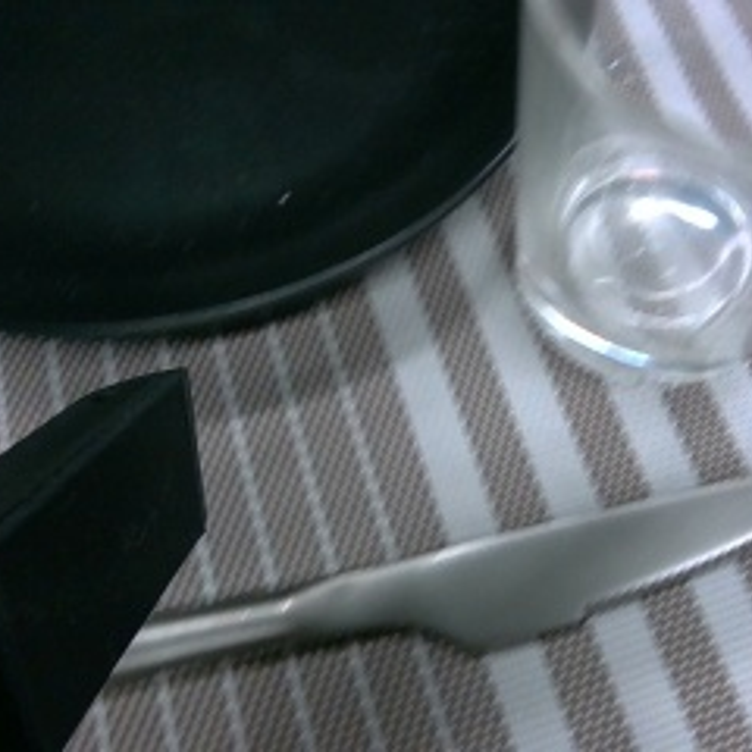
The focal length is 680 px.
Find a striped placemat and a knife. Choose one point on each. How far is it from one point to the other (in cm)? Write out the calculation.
Striped placemat: at (408, 433), depth: about 15.4 cm
Knife: at (509, 587), depth: about 13.8 cm
Difference across the image: about 3.7 cm
Depth difference = 15.4 - 13.8 = 1.6 cm
Distance = sqrt(difference across the image^2 + depth difference^2) = sqrt(3.7^2 + 1.6^2) = 4.0 cm
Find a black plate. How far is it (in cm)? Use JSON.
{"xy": [98, 167], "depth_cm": 16.9}
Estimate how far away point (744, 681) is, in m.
0.137
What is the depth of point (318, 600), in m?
0.136
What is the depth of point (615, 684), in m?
0.136
